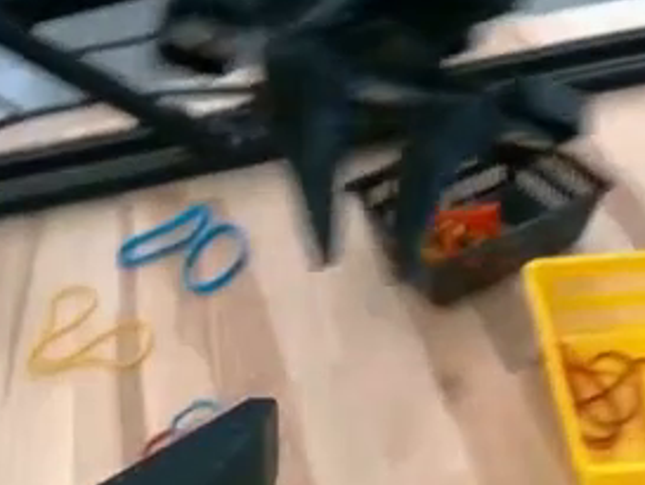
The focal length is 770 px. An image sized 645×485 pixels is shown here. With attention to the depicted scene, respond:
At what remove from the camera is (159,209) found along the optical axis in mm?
654

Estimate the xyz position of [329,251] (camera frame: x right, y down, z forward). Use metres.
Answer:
(0.004, 0.004, 0.302)

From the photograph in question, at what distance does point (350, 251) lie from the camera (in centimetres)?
58.1

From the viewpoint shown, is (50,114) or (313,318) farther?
(50,114)

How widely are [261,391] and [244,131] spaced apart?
0.28 meters

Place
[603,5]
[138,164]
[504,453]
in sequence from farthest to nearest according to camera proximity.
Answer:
[603,5]
[138,164]
[504,453]

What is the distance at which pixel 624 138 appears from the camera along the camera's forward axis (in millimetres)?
656

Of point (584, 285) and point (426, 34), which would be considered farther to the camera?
point (584, 285)

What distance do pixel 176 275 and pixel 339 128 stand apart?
313 millimetres

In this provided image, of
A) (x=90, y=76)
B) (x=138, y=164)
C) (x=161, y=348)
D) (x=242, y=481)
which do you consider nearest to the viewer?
(x=242, y=481)

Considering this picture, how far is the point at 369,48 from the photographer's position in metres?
0.31

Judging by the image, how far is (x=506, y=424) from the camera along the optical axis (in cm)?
43.9

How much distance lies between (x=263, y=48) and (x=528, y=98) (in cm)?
11.3

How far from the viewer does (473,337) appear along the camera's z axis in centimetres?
49.7

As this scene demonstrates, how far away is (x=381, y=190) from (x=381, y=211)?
0.02 m

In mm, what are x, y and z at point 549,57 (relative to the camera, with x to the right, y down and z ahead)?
(223, -179, 744)

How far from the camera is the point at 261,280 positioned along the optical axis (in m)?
0.57

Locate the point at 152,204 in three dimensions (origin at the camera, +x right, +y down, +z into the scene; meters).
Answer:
(-0.139, -0.030, 0.658)

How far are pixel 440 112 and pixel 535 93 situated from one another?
44 mm

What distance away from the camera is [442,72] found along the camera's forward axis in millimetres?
321

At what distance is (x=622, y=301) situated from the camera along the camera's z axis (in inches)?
18.47

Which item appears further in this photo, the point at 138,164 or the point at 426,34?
the point at 138,164

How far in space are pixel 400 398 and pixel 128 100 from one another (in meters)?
0.33
